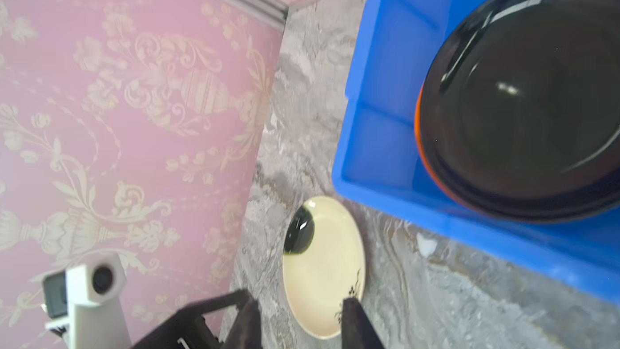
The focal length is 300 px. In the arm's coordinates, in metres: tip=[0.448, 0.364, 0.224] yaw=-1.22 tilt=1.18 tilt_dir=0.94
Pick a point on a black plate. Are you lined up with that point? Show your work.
Black plate: pixel (564, 92)
Going straight down, the gripper lands at: (539, 304)
Error right in the picture ≈ 0.055 m
Error up in the picture ≈ 0.119 m
Picture right, in the arm's axes = (cos(yaw), sin(yaw)) = (cos(-1.22), sin(-1.22)) = (0.344, -0.939)
Picture up, in the arm's axes = (-sin(yaw), cos(yaw)) = (0.939, 0.344)
Move = error right × picture right + error up × picture up = 0.055 × (0.344, -0.939) + 0.119 × (0.939, 0.344) = (0.131, -0.011) m
Target = tip + move = (0.448, 0.364) + (0.131, -0.011) = (0.579, 0.353) m
Length of the move = √(0.131² + (-0.011)²) = 0.131 m
Lined up (within 0.02 m)? 0.131 ≥ 0.02, so no
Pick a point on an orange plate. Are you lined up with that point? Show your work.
Orange plate: pixel (417, 122)
Going straight down, the gripper lands at: (539, 304)
Error right in the picture ≈ -0.044 m
Error up in the picture ≈ 0.138 m
Picture right, in the arm's axes = (cos(yaw), sin(yaw)) = (cos(-1.22), sin(-1.22)) = (0.344, -0.939)
Picture up, in the arm's axes = (-sin(yaw), cos(yaw)) = (0.939, 0.344)
Move = error right × picture right + error up × picture up = -0.044 × (0.344, -0.939) + 0.138 × (0.939, 0.344) = (0.114, 0.089) m
Target = tip + move = (0.448, 0.364) + (0.114, 0.089) = (0.562, 0.453) m
Length of the move = √(0.114² + 0.089²) = 0.145 m
Lined up (within 0.02 m)? 0.145 ≥ 0.02, so no
